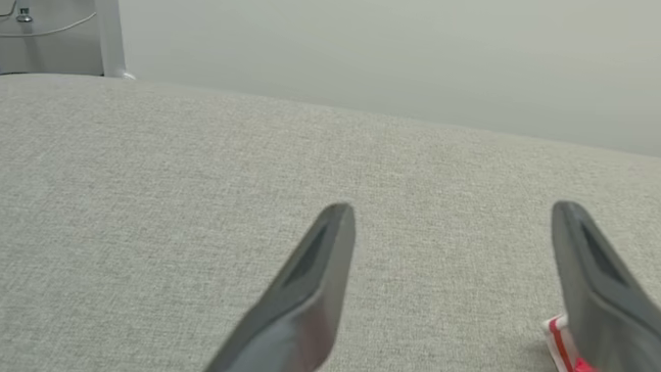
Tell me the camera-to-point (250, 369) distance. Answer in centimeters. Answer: 7.0cm
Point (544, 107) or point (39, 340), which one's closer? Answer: point (39, 340)
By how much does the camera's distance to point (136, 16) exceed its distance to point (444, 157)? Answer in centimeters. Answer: 30.5cm
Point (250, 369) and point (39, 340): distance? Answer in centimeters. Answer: 20.1cm
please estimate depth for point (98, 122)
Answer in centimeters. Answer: 39.1cm
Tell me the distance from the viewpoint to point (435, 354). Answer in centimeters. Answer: 23.2cm
